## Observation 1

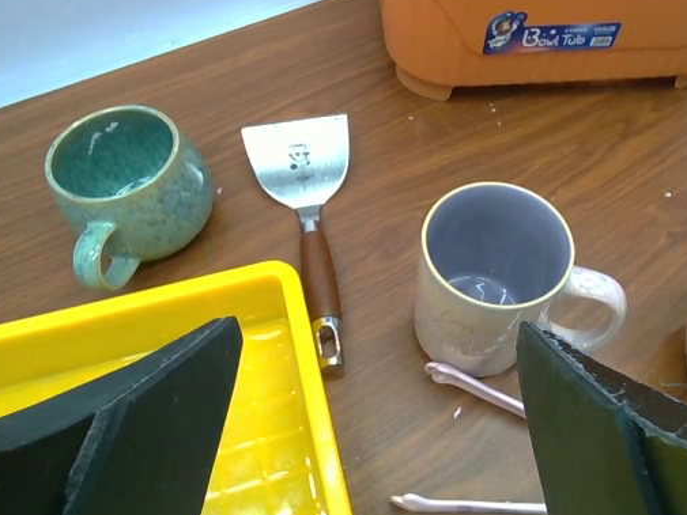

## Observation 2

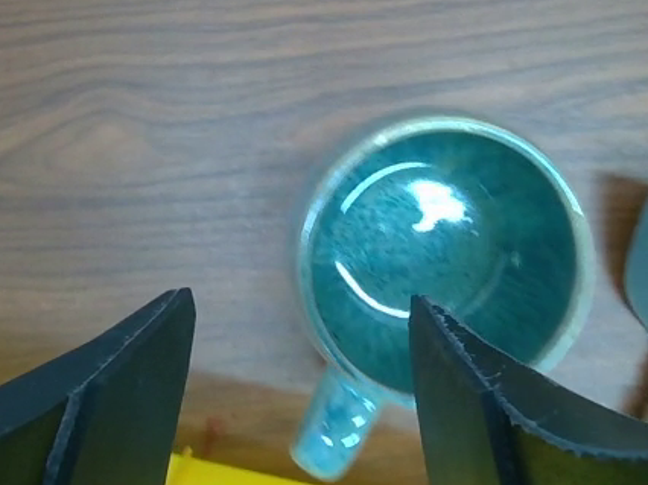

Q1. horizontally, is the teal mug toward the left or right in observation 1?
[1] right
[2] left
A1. [2] left

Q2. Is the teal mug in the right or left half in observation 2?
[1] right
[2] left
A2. [1] right

